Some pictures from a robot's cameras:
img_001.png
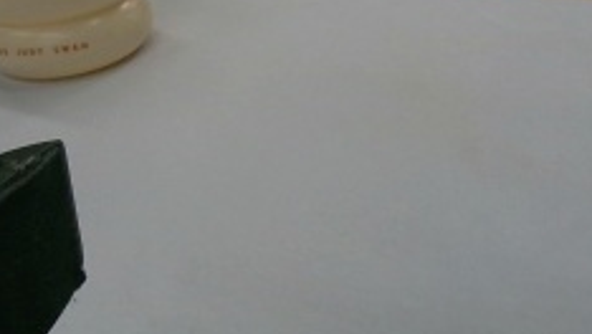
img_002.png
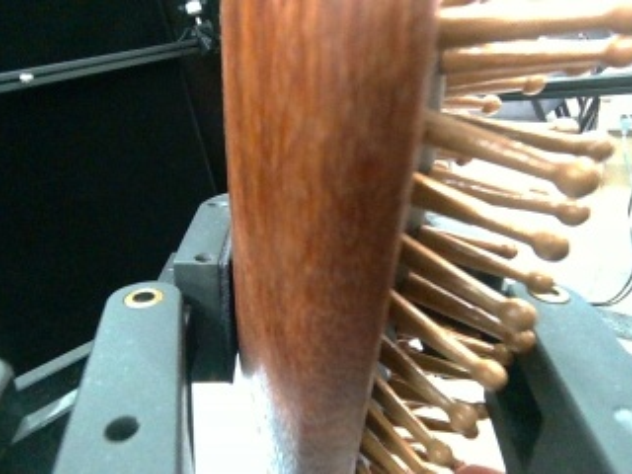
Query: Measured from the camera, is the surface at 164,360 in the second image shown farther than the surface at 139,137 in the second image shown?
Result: Nope
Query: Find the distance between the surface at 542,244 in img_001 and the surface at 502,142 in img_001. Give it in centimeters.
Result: 6.2 cm
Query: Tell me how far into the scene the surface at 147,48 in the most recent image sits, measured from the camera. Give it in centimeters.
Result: 117.3 cm
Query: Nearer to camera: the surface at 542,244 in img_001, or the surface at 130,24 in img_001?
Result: The surface at 542,244 in img_001
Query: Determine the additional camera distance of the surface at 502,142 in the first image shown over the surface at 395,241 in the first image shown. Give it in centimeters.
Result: 4.2 cm
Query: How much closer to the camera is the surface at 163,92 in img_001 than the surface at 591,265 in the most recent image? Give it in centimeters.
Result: 115.9 cm
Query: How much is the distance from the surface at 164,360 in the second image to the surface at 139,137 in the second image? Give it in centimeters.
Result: 130.4 cm
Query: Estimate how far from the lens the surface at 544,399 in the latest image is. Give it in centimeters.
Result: 6.4 cm
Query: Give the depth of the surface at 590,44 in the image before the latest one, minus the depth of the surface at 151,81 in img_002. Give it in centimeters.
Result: -91.4 cm
